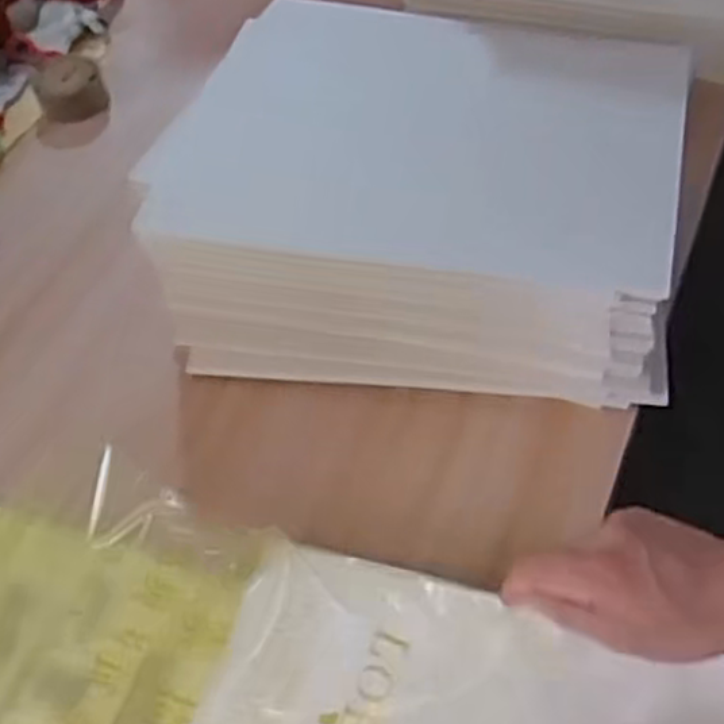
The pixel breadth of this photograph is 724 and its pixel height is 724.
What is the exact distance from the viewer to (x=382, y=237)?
861 millimetres

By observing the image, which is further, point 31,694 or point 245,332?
point 245,332

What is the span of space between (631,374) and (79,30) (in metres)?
0.737

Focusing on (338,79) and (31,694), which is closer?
(31,694)

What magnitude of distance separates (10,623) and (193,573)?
5.31 inches

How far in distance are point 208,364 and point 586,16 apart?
52.0cm

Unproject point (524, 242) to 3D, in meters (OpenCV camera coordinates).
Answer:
(0.142, -0.105, 0.870)

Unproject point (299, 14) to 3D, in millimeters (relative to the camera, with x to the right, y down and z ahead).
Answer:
(-55, -305, 858)

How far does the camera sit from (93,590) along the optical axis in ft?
2.207

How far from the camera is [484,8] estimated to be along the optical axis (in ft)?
3.327

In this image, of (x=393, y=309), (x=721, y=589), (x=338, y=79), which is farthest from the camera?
(x=338, y=79)

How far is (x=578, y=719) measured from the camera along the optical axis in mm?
575

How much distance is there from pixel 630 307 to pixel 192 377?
351 millimetres

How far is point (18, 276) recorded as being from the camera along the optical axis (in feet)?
2.946

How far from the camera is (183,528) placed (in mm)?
688

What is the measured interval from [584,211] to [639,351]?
185 mm

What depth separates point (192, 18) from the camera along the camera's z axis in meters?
1.145

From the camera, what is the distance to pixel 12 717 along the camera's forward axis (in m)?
0.640

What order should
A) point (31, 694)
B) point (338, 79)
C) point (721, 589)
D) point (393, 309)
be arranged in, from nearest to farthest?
point (721, 589)
point (31, 694)
point (393, 309)
point (338, 79)

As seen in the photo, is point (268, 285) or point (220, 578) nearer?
point (220, 578)

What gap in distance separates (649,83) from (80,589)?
567 mm

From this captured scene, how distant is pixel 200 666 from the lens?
61.5 cm

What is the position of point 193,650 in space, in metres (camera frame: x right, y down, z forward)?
(-0.102, 0.174, 0.622)
